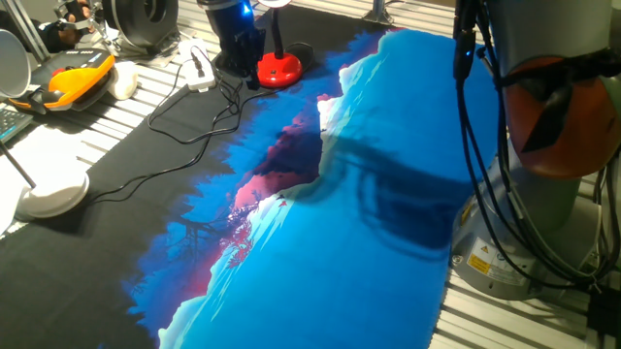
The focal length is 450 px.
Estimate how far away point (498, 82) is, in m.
0.529
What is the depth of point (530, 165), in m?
0.522
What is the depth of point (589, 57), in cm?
45.3
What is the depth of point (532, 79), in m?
0.484
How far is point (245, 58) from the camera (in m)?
0.775
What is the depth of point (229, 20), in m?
0.711
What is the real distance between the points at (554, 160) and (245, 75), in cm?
51.9
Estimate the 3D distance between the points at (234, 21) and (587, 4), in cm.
48.7
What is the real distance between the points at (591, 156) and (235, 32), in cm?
53.5
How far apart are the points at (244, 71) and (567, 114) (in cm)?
51.3
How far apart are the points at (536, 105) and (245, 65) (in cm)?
48.3
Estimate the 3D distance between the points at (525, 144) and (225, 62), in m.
0.475
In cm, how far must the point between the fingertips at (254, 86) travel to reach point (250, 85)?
2.3
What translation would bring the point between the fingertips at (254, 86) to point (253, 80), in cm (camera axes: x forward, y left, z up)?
-2.6, -0.1, 0.6
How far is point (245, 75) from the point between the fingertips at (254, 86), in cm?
4.5
